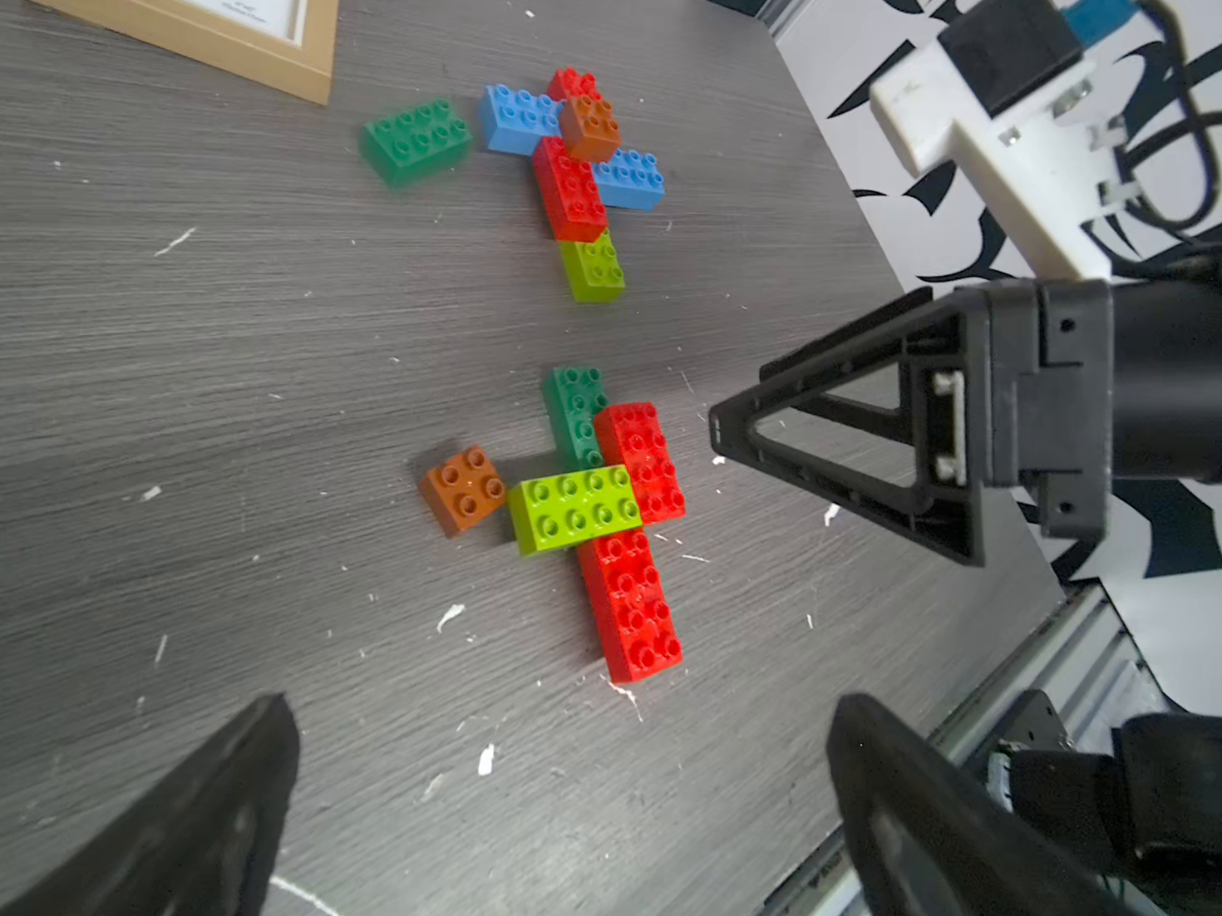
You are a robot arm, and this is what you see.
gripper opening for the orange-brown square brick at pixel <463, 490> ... 36 mm
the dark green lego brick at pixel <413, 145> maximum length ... 67 mm
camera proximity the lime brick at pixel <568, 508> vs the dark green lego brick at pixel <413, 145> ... The lime brick
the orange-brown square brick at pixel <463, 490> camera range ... 272 mm
